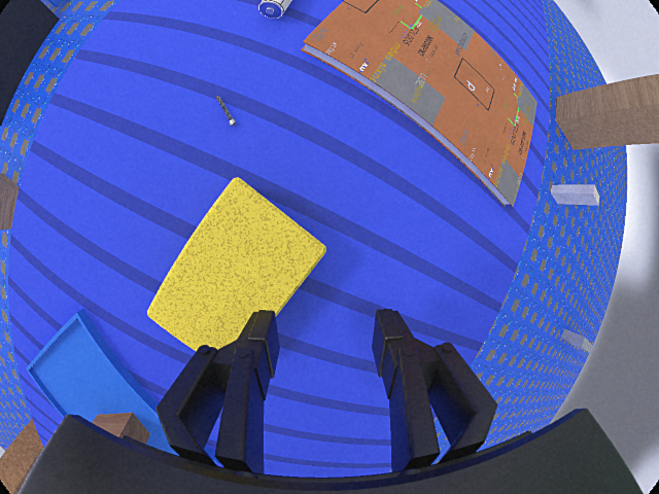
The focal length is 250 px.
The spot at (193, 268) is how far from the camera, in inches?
around 4.9 inches
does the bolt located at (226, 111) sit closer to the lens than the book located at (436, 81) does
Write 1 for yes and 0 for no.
1
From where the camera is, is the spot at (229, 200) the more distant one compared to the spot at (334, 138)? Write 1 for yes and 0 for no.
0
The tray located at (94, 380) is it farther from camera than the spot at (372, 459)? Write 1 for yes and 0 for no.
0
